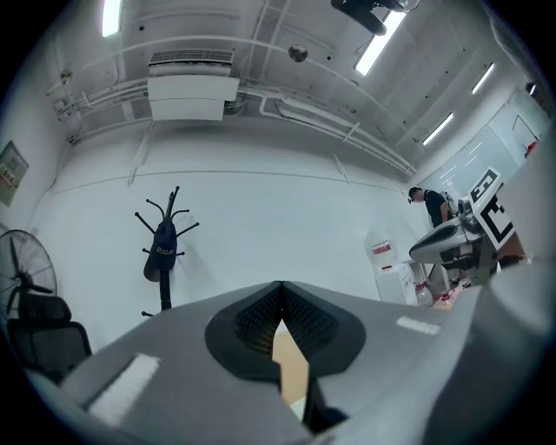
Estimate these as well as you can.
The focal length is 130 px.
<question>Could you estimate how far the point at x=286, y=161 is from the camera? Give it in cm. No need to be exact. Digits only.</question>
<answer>148</answer>
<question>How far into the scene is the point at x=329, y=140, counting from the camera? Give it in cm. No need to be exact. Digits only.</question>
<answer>229</answer>
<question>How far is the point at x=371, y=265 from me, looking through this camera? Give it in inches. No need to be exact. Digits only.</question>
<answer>48</answer>
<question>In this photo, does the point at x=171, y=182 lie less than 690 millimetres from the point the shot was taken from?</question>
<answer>No.</answer>
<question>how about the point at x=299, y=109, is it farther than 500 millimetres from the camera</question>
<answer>Yes.</answer>
